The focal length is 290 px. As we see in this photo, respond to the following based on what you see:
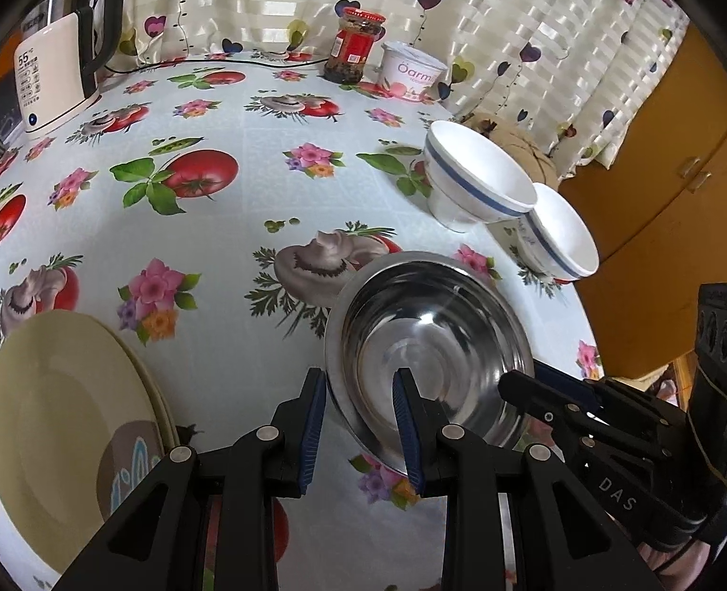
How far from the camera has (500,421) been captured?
14.6 centimetres

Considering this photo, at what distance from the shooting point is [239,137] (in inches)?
9.34

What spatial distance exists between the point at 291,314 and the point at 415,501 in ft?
0.44

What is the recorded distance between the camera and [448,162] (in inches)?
7.41

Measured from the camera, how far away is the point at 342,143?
276 mm

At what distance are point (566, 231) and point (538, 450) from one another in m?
0.30

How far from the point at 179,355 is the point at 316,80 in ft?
1.42

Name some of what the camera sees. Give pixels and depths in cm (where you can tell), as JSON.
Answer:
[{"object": "table", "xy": [215, 250], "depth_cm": 17.3}, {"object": "white electric kettle", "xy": [55, 75]}]

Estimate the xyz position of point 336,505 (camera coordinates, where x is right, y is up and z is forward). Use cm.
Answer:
(-1.4, -11.0, 12.5)

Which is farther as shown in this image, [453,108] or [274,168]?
[453,108]

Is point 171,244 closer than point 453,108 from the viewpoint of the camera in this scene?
Yes

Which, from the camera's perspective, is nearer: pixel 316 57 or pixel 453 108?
pixel 316 57

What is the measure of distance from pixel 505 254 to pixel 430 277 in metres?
0.15

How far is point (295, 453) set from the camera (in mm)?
71

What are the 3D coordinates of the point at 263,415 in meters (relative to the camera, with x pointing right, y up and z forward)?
(-0.052, -0.063, 0.137)

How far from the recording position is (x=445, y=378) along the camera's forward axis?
0.579 feet

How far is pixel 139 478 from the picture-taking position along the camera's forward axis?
0.08m

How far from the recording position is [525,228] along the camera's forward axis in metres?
0.24
